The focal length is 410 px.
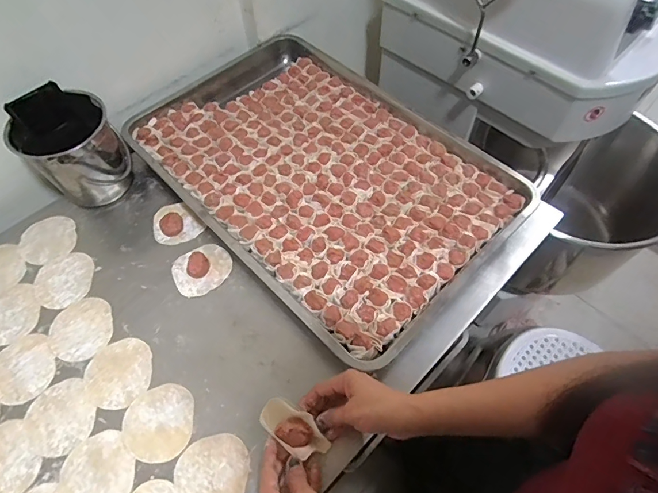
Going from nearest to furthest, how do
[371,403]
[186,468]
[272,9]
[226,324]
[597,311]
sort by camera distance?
[371,403] → [186,468] → [226,324] → [272,9] → [597,311]

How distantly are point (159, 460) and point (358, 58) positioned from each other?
938 millimetres

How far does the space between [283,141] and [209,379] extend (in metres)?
0.393

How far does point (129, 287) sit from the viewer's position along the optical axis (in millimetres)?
584

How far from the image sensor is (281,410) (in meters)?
0.470

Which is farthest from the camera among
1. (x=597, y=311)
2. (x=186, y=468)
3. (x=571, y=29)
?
(x=597, y=311)

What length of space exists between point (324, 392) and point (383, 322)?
119mm

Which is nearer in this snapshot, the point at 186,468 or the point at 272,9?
the point at 186,468

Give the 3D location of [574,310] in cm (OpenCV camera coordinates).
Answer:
(81.7, 21.3, 136.2)

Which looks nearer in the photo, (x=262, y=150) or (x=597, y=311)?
(x=262, y=150)

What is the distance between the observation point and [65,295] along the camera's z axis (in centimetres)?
57.7

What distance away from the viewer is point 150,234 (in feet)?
2.070

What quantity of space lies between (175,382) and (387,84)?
836 mm

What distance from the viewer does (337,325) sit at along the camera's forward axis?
51.8cm

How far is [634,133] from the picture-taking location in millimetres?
1156

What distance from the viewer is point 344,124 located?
71.0 cm

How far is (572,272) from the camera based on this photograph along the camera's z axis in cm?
119.0

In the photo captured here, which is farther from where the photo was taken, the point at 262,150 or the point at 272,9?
the point at 272,9

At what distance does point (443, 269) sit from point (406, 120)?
28.4 cm

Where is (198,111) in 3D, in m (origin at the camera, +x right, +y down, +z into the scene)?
(-0.230, -0.238, 0.723)

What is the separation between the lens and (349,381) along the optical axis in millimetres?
446

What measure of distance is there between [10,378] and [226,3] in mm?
684

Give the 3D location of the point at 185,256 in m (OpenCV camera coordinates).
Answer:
(-0.212, 0.015, 0.605)
